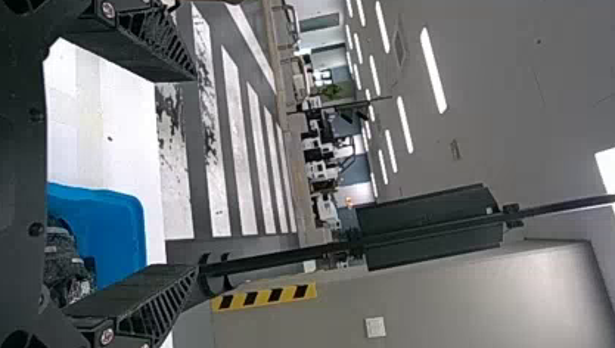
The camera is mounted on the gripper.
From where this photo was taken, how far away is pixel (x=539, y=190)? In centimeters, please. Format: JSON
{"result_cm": 257}
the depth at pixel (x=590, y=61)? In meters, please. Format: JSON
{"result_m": 1.83}
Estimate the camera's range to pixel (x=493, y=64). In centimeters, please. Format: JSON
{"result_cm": 291}
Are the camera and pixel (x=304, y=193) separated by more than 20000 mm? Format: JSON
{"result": false}
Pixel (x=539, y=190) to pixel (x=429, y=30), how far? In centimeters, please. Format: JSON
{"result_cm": 287}
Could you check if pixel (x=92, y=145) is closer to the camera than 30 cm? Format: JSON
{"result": false}
